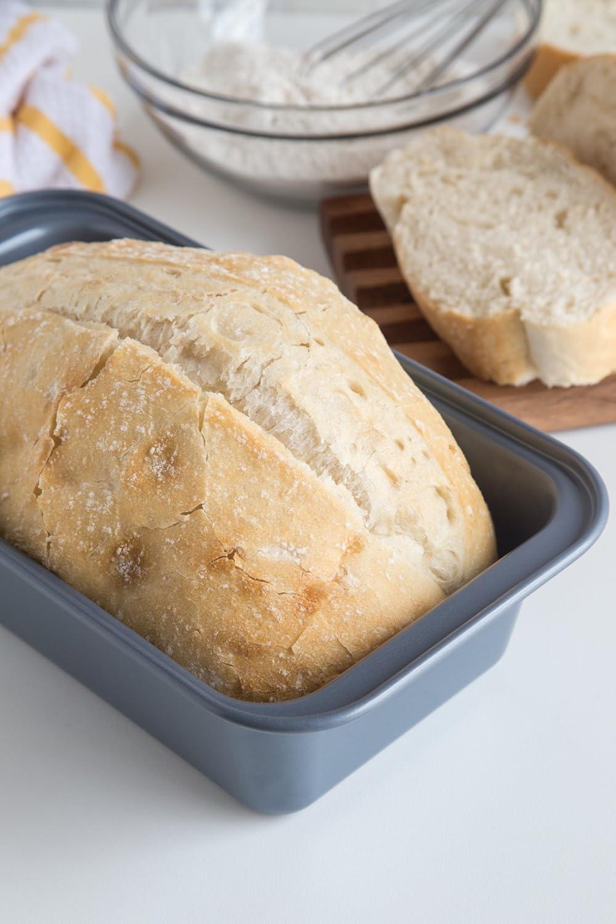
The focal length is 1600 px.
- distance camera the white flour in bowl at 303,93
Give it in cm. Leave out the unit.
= 87.5
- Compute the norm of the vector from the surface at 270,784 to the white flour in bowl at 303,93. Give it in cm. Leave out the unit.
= 42.9
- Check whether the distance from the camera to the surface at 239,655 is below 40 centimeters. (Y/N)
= N
